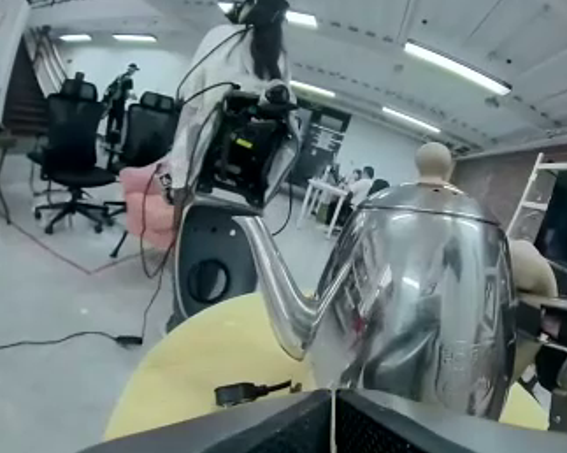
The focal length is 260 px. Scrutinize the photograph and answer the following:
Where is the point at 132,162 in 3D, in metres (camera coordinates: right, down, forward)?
(-1.456, -0.631, 2.461)

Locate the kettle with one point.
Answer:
(427,306)

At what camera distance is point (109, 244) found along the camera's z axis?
1.900m

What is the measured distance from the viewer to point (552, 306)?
11.3cm

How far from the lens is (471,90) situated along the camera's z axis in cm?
309.7

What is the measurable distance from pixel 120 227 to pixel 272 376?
243.5cm

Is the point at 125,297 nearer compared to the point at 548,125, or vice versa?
the point at 125,297

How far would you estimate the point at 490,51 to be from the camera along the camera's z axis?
214.9 centimetres

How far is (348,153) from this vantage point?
16.833ft

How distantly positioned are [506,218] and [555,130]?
1.457 metres

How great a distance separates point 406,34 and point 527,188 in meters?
2.309

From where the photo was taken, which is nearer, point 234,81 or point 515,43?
point 234,81

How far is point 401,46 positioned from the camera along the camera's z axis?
9.917ft

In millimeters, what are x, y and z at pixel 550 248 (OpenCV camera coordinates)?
(1904, 102, 1333)

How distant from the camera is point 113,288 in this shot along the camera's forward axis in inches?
56.92

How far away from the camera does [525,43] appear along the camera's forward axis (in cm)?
168.0

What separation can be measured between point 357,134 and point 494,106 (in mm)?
2760

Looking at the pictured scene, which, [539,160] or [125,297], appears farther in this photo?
[539,160]
